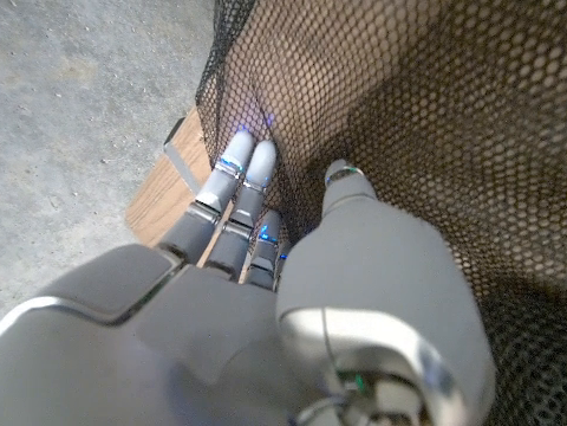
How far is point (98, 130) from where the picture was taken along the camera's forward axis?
810 mm

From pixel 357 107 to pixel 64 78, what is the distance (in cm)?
99.1

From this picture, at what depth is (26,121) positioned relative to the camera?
2.411 feet

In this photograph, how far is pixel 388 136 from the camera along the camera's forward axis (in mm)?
122

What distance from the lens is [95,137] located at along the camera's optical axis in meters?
0.807

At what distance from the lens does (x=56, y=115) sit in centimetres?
76.2

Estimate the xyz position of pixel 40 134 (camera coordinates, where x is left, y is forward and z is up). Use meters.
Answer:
(0.716, 0.751, 0.213)

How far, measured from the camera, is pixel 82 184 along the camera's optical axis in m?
0.804

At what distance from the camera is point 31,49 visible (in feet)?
2.378

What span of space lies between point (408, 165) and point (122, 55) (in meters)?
0.995

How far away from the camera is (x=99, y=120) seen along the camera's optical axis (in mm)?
809

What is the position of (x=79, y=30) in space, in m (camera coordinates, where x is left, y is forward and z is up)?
(0.603, 0.768, 0.497)

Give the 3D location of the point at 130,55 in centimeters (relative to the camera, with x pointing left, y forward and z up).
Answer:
(48.5, 82.7, 46.0)

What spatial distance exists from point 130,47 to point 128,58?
31mm

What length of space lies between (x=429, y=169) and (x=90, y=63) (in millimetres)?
1013

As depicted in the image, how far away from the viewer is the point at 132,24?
2.696 feet
